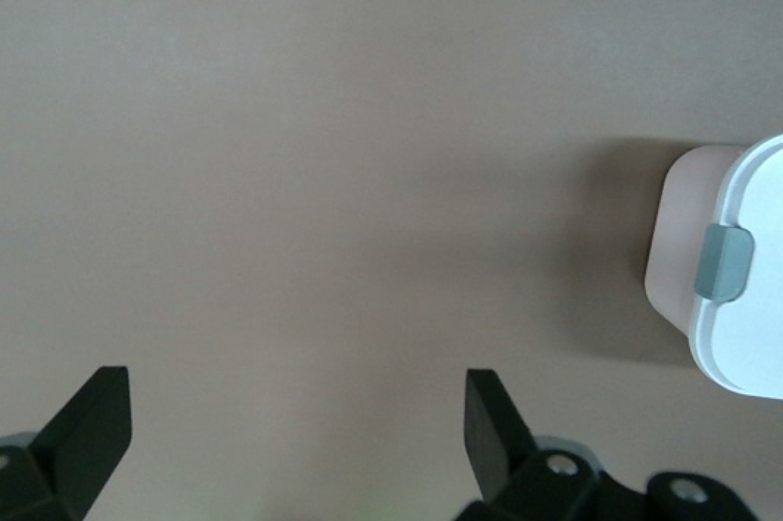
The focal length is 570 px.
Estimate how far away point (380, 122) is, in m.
0.622
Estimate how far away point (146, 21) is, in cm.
60.7
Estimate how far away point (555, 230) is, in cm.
63.9
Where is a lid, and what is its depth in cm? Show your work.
Location: (745, 318)
Edge pixels: (743, 153), (743, 393)
Size in pixels = 393 - 153 = 240 px
Actual size ≈ 21.4 cm
Depth = focal length · actual size / size in pixels = 570 · 21.4 / 240 = 50.8 cm
